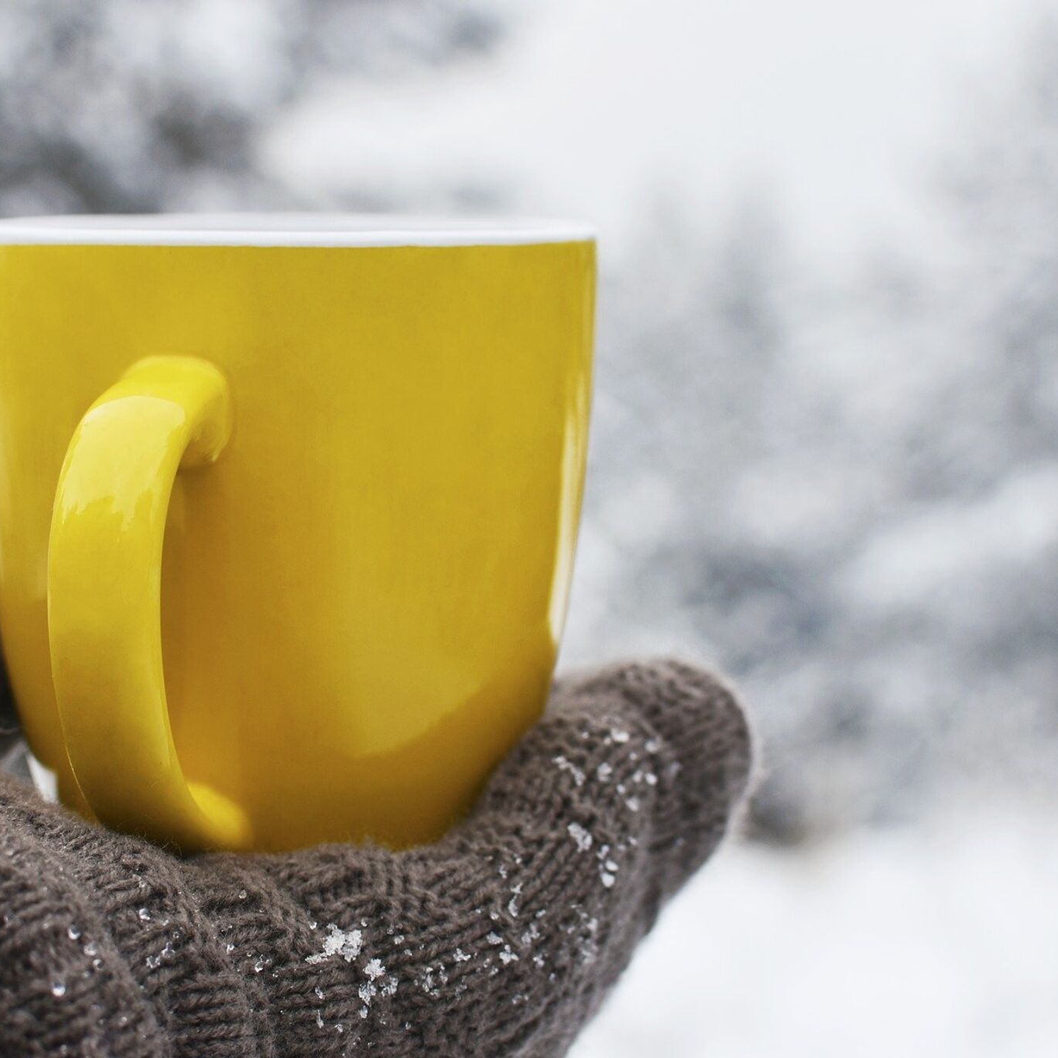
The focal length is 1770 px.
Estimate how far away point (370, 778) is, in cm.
27.2
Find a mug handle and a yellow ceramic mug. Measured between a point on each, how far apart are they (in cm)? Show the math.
Mug handle: pixel (129, 598), depth ≈ 23.4 cm
Yellow ceramic mug: pixel (280, 507), depth ≈ 25.3 cm
Gap across the image ≈ 2.3 cm
Depth gap = 25.3 − 23.4 = 1.9 cm
Straight-line distance = √(gap across the image² + depth gap²) = √(2.3² + 1.9²) = 3.0 cm
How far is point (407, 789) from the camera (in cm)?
27.7
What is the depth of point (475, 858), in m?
0.275
